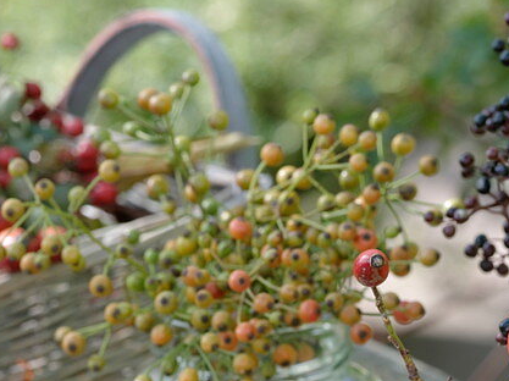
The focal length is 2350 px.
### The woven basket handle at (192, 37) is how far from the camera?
Approx. 1.174 m.

